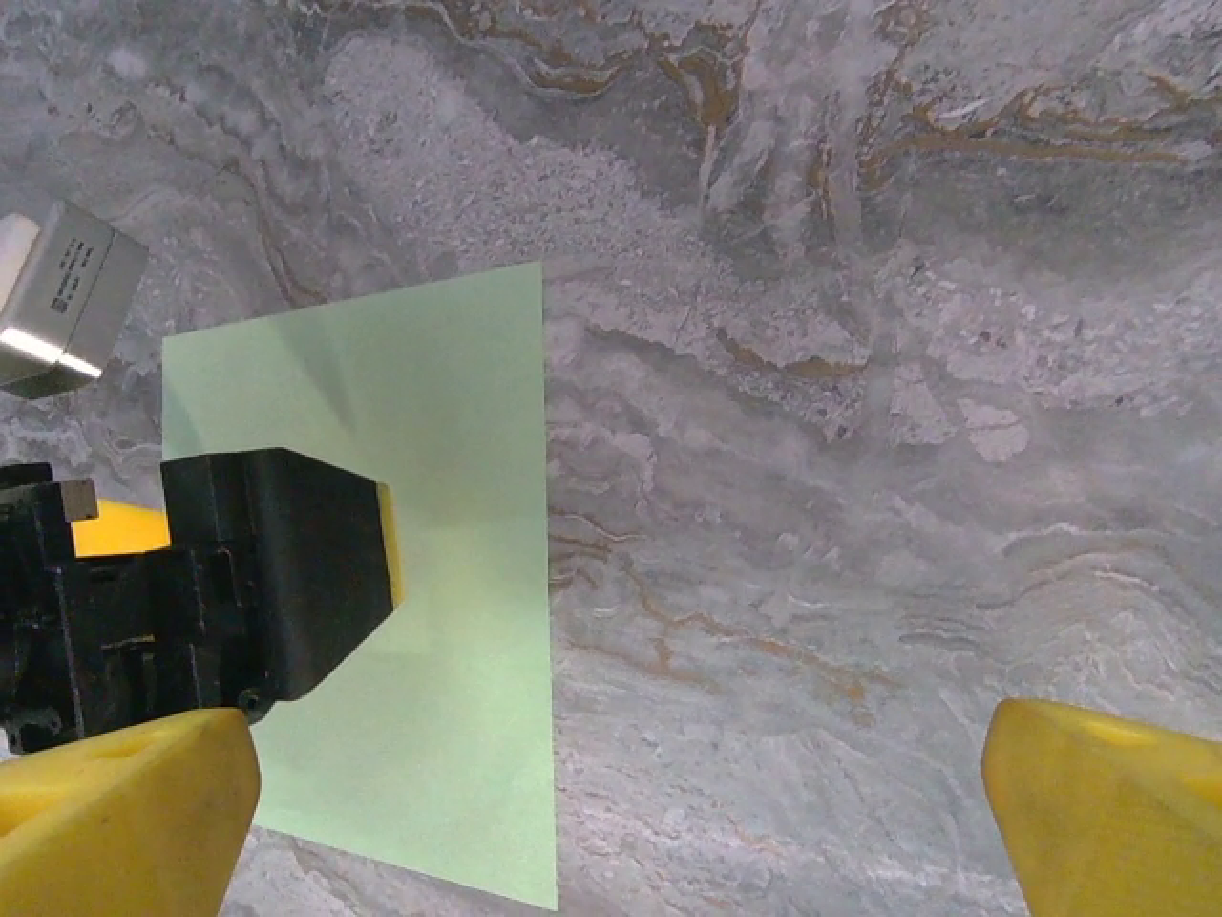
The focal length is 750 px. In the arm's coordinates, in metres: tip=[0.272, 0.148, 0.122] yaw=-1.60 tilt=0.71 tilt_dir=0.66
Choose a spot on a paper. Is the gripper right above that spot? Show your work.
Paper: pixel (440, 442)
Where the gripper would land: (828, 628)
Offset right in the image ≈ -0.124 m
Offset up in the image ≈ 0.055 m
Image right, in the arm's axes = (cos(yaw), sin(yaw)) = (cos(-1.60), sin(-1.60)) = (-0.029, -1.000)
Image up, in the arm's axes = (-sin(yaw), cos(yaw)) = (1.000, -0.029)
Move = offset right × image right + offset up × image up = -0.124 × (-0.029, -1.000) + 0.055 × (1.000, -0.029) = (0.059, 0.122) m
New position = tip + move = (0.272, 0.148) + (0.059, 0.122) = (0.331, 0.270) m
Distance to move = √(0.059² + 0.122²) = 0.136 m
Lined up (within 0.02 m)? 0.136 ≥ 0.02, so no
